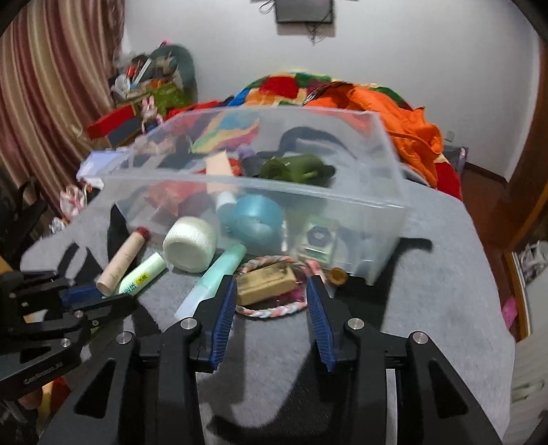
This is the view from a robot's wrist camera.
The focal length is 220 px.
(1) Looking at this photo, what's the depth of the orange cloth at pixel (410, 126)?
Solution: 43.1 centimeters
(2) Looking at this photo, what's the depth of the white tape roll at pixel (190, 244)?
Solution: 14.3 centimeters
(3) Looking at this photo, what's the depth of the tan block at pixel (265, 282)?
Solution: 13.4 centimeters
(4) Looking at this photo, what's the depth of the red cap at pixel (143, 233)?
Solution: 18.1 centimeters
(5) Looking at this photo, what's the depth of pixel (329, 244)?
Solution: 13.6 centimeters
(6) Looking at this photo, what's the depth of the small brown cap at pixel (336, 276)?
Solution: 14.8 centimeters
